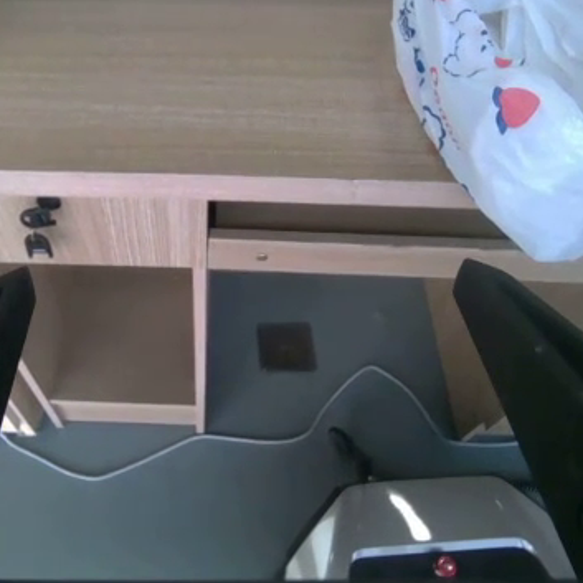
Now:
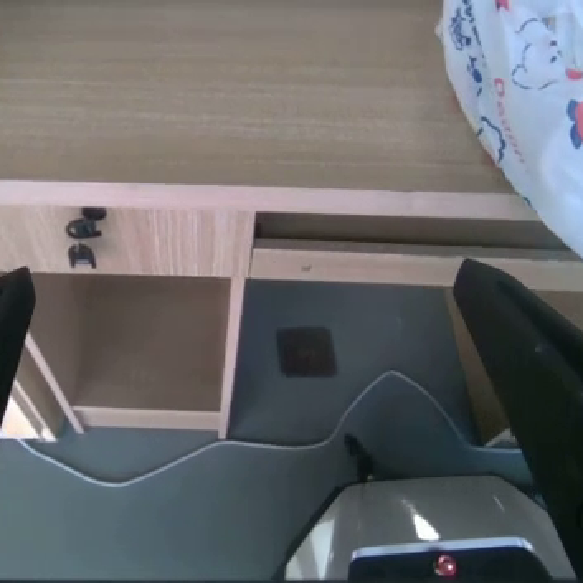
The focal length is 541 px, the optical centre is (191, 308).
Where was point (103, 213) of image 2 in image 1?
[58, 203]
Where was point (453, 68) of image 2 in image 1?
[401, 60]
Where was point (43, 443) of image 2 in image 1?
[23, 437]
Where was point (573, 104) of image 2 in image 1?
[498, 91]
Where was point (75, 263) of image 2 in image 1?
[32, 252]
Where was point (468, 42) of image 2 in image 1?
[413, 33]
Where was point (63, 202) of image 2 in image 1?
[18, 191]
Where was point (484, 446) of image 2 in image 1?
[462, 441]
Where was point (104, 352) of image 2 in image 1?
[82, 346]
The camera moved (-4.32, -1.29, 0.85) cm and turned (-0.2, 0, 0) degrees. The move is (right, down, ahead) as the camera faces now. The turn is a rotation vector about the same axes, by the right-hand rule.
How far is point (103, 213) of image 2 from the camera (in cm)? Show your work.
In image 1: (58, 203)
Lens distortion: small
Corrected for the turn = (58, 203) rotated by (0.2, 0, 0) degrees = (58, 201)
Disparity in x = 58 - 103 = -45 px
Pixels from centre = 58 - 191 = -133 px
Depth = (focal length · move right - pixels from centre · move ahead) / disparity = (541 · (-4.32) - (-133) · 0.85) / (-45) = (-2337.12 - (-113.05)) / (-45) = -2224.07 / (-45) = 49.4 cm
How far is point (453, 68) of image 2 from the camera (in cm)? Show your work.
In image 1: (401, 60)
Lens distortion: small
Corrected for the turn = (401, 60) rotated by (0.2, 0, 0) degrees = (401, 58)
Disparity in x = 401 - 453 = -52 px
Pixels from centre = 401 - 191 = 210 px
Depth = (focal length · move right - pixels from centre · move ahead) / disparity = (541 · (-4.32) - 210 · 0.85) / (-52) = (-2337.12 - 178.5) / (-52) = -2515.62 / (-52) = 48.4 cm
